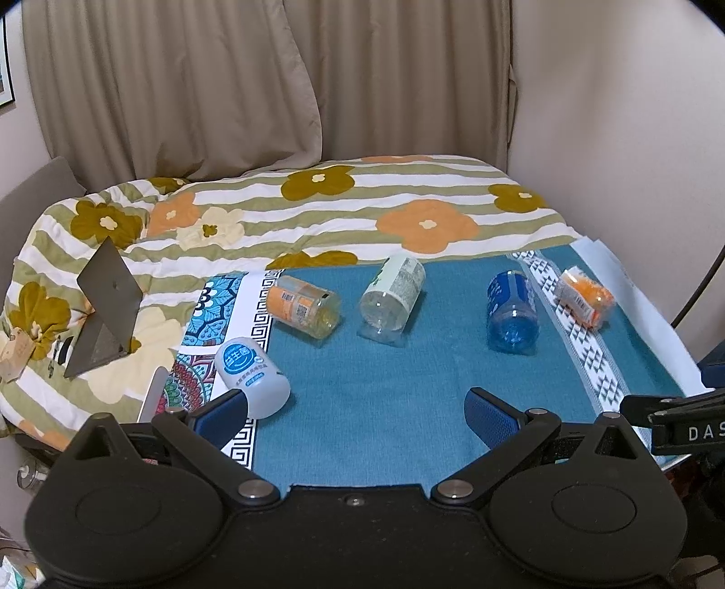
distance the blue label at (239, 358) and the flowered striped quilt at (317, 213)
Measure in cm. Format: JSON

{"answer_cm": 78.1}

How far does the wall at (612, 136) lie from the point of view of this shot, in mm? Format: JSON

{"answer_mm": 680}

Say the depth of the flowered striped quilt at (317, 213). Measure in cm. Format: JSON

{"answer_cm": 102.9}

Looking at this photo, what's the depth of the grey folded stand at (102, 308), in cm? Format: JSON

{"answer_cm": 63.3}

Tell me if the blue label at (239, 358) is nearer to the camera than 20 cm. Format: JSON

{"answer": false}

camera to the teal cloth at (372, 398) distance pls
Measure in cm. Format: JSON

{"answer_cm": 36.6}

